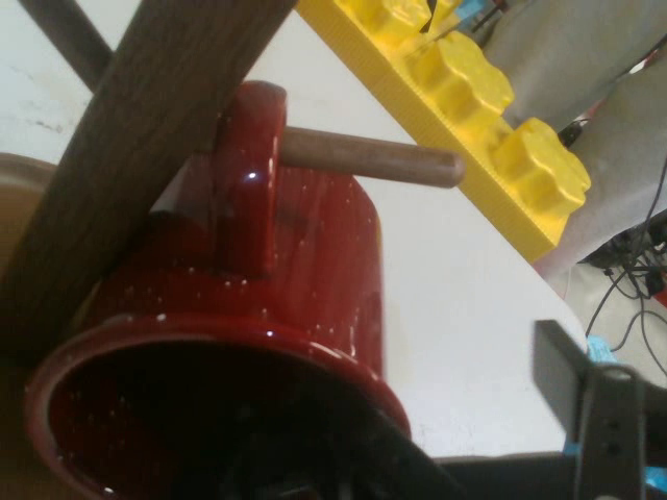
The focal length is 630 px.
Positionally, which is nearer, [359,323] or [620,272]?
[359,323]

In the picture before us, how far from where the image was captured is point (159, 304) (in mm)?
143

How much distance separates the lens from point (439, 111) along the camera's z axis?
0.766 m

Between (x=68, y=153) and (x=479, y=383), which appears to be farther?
(x=479, y=383)

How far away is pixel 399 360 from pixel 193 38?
26.4cm

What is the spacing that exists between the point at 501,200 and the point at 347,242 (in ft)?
2.059

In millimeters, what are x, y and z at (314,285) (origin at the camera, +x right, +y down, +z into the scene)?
(-5, 9, 159)

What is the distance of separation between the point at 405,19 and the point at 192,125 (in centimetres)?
69.2

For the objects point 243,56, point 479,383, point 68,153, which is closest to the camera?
point 243,56

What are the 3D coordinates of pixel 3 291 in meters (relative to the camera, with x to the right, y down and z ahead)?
(-0.096, 0.012, 0.184)

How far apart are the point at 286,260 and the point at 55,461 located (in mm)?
84

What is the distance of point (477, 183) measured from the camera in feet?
2.542

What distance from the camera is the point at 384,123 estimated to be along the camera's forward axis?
18.97 inches

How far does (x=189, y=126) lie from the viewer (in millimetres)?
136

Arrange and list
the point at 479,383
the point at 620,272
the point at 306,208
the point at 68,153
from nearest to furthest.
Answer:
1. the point at 68,153
2. the point at 306,208
3. the point at 479,383
4. the point at 620,272

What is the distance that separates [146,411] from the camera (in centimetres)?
19.6

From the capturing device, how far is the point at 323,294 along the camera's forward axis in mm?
159

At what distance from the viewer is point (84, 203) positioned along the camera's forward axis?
155 mm

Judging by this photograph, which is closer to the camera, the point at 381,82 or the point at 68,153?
the point at 68,153

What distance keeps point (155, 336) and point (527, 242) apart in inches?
27.82

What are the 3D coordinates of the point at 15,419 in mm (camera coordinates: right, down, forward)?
(-104, 56, 207)

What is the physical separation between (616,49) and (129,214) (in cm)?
89.9

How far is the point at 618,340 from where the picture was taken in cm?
176.7
